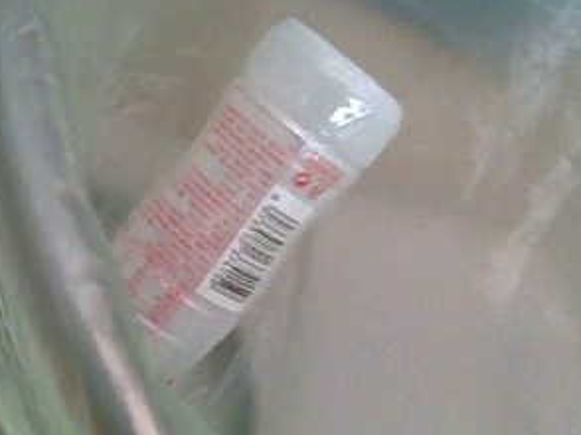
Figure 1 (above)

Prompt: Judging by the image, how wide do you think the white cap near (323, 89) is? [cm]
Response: 2.7 centimeters.

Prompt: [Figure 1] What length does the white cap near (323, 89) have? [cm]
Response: 5.4 centimeters.

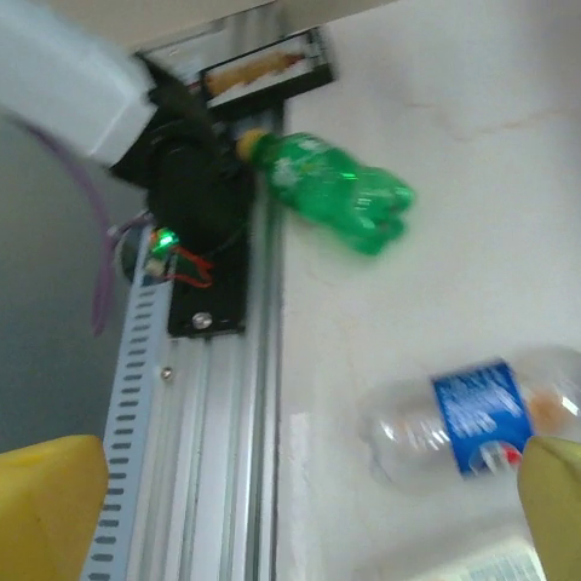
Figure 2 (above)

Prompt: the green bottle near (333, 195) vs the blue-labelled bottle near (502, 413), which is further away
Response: The green bottle.

